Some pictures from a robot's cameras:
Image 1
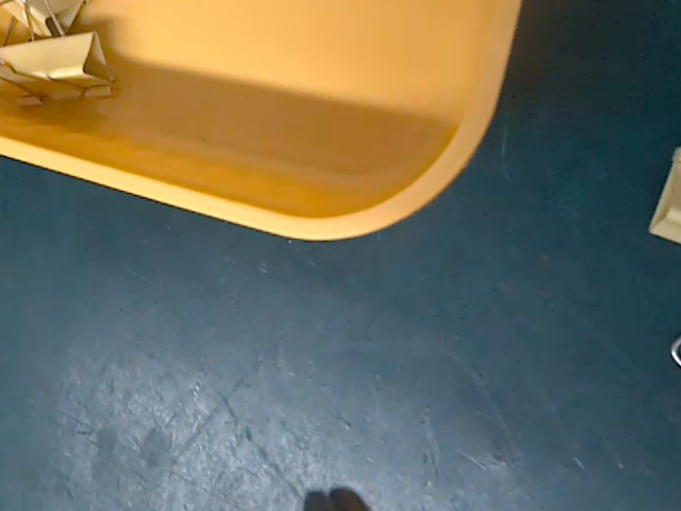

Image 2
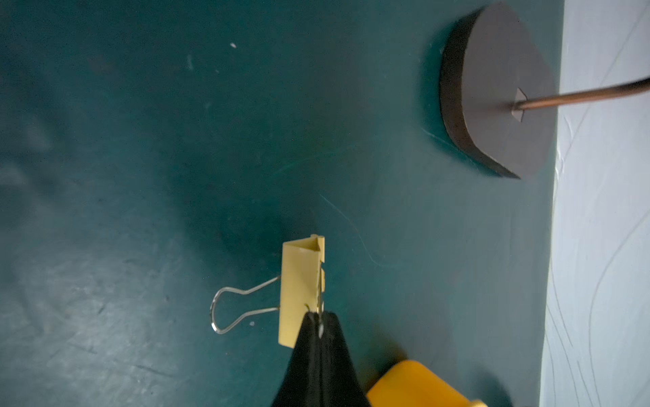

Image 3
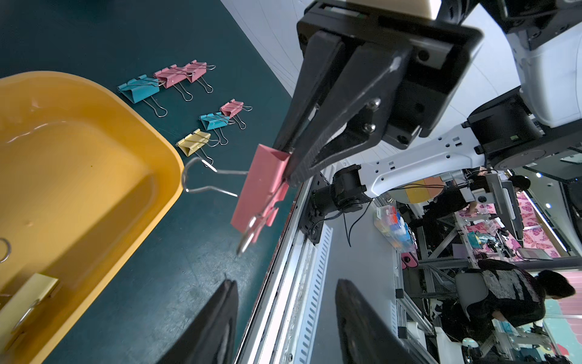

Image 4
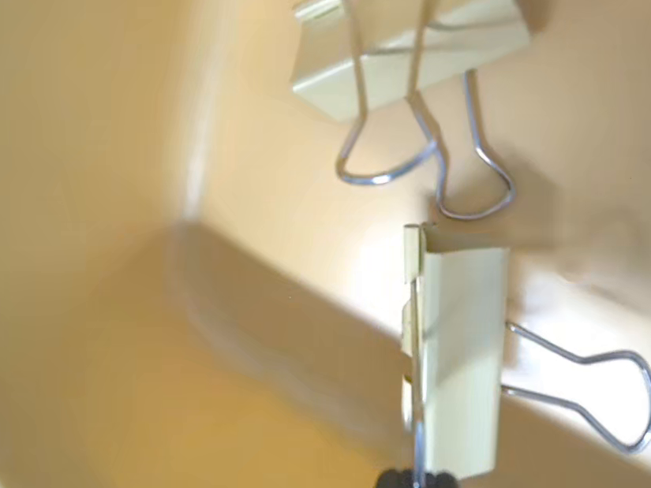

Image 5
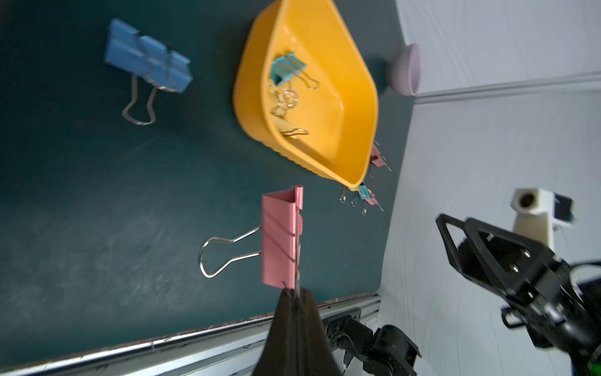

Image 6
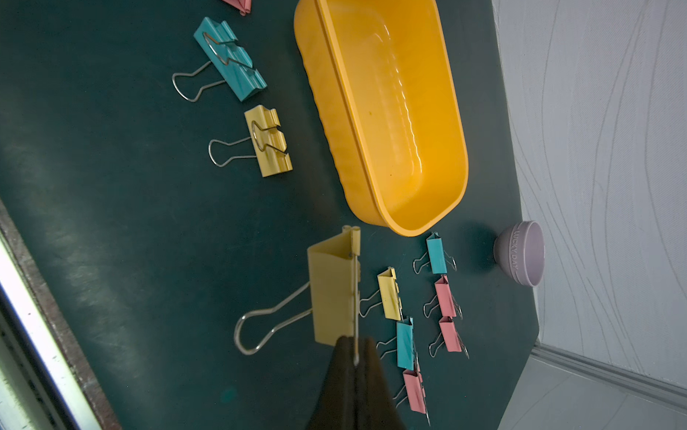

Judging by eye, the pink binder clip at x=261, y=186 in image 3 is 4.3 inches from the camera.
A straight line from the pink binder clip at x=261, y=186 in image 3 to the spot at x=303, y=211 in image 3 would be 15.4 inches long.
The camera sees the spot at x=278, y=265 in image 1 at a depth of 11.0 inches.
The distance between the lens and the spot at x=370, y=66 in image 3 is 3.8 inches.
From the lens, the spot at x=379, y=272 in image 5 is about 25.4 inches away.
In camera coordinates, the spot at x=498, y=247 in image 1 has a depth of 10.4 inches.
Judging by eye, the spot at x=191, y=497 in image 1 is 11.3 inches from the camera.
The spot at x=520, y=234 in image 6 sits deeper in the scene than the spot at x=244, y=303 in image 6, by 9.5 inches.
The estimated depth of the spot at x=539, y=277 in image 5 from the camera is 8.9 inches.
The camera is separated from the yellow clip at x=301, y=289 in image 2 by 4.0 inches.
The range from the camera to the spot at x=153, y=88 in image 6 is 6.9 inches.
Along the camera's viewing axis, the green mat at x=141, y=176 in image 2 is 4.1 inches out.
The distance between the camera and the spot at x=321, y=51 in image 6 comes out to 8.0 inches.
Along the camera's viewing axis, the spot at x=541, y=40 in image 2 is 10.8 inches out.
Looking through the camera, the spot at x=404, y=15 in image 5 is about 22.0 inches away.
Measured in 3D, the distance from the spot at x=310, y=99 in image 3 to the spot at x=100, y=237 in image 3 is 10.4 inches.
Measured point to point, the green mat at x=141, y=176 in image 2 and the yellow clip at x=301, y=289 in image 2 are 3.4 inches apart.
